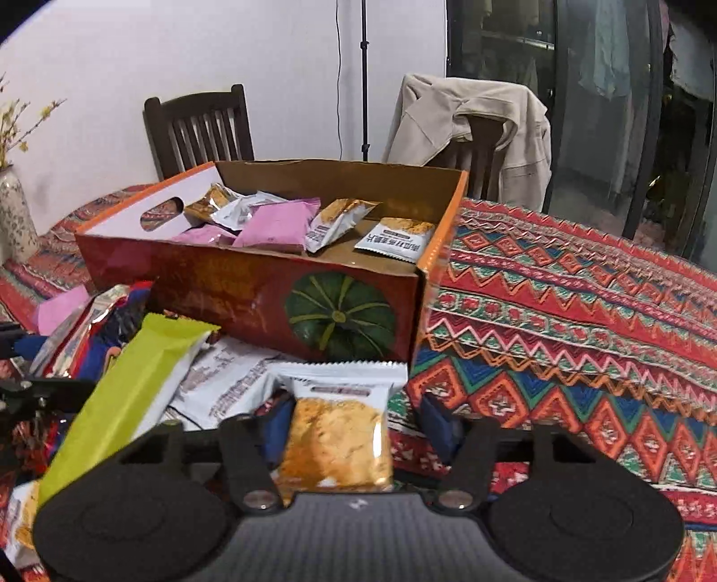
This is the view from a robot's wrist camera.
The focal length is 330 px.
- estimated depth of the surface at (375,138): 146.4 centimetres
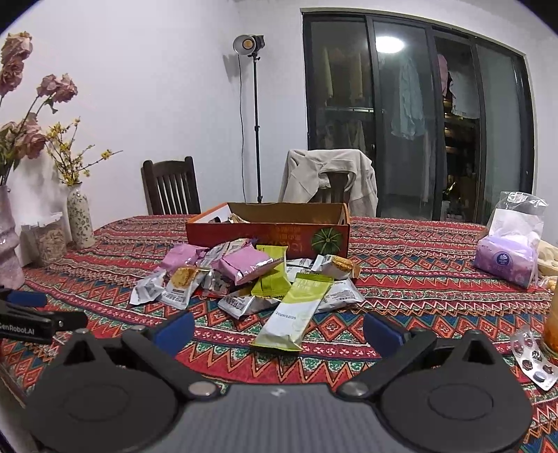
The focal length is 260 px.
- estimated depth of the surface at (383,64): 167.0 centimetres
